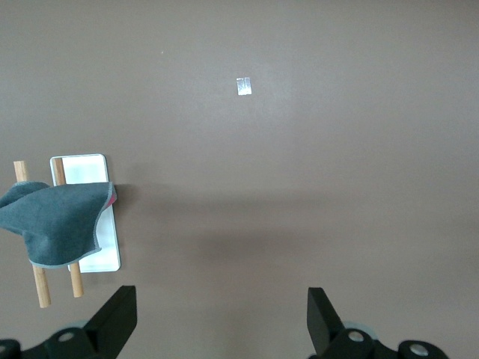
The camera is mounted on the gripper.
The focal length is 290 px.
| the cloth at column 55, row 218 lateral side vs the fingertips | left |
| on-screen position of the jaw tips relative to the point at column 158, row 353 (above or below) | above |
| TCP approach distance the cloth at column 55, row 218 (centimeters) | 27.5 |
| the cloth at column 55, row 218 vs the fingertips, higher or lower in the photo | higher |
